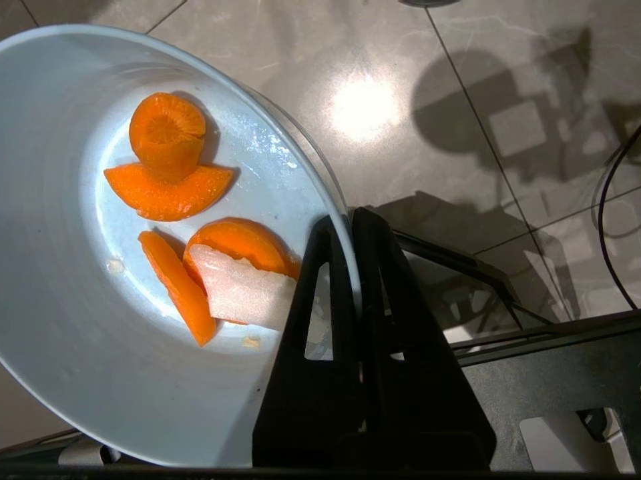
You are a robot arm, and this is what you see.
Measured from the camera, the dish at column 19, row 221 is 12.3 cm away.
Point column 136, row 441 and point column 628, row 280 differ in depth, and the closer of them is point column 136, row 441.
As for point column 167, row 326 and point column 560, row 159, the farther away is point column 560, row 159.
